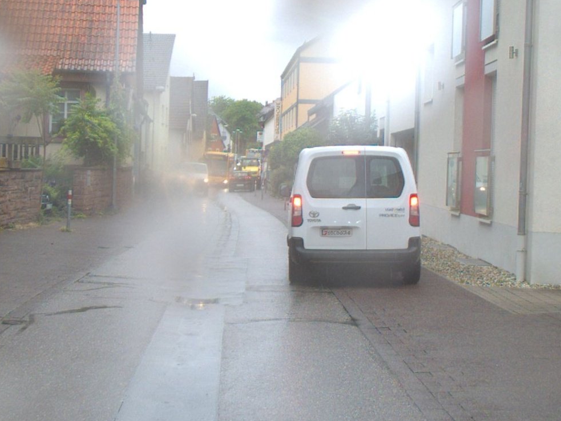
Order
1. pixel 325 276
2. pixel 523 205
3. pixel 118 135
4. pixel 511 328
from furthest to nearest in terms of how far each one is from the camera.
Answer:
1. pixel 118 135
2. pixel 523 205
3. pixel 325 276
4. pixel 511 328

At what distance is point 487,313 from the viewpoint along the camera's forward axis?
979 centimetres

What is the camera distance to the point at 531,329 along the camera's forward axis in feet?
29.2

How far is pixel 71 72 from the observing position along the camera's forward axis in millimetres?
28284

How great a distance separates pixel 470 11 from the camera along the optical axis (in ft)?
58.4

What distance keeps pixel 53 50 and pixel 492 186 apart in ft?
58.9

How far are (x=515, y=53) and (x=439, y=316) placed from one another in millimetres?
5804

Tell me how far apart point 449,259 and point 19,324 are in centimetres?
971

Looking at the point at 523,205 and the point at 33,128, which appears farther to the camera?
the point at 33,128

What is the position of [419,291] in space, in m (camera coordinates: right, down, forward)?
(1.73, 0.95, 11.64)

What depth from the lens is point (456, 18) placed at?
61.7 ft

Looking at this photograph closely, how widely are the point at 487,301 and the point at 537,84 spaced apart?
12.1ft

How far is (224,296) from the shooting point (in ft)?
37.9

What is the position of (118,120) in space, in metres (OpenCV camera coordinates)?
(-4.88, -2.58, 27.51)

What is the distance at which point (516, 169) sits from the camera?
46.6ft

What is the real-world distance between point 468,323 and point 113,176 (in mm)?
20076

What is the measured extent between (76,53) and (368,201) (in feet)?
63.4

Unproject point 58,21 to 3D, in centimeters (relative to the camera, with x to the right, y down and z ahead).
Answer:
(-726, -586, 2966)

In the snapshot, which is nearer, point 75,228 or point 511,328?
point 511,328

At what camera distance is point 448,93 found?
19.7 metres

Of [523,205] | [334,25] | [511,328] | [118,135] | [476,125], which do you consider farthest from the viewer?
[334,25]

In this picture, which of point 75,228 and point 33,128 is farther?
point 33,128

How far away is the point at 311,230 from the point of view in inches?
472
